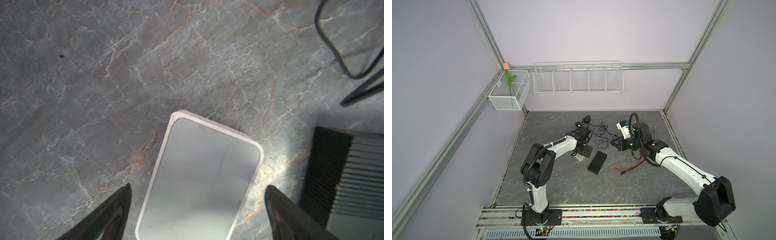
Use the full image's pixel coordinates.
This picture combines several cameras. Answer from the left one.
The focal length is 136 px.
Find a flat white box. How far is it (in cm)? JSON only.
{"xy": [207, 149], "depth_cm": 9.5}
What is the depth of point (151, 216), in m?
0.104
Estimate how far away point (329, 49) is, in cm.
10.2
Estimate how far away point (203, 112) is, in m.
0.114
